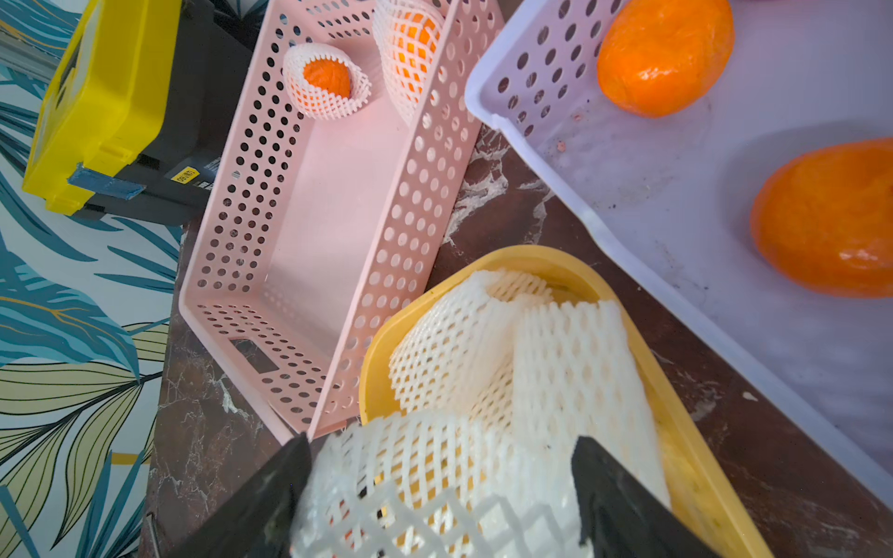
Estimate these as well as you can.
would the pink basket at pixel [333, 198] travel farther from the camera or closer to it on its way to the orange at pixel [668, 43]?
Options: farther | closer
Answer: closer
in the frame, does the pink basket at pixel [333, 198] sit left or right of the orange at pixel [668, 43]?
Options: left | right
Answer: left
Reply with right or left: which side of the yellow bowl at pixel [708, 508] is the pink basket at pixel [333, 198] on in the image?
Options: left | right
Answer: left
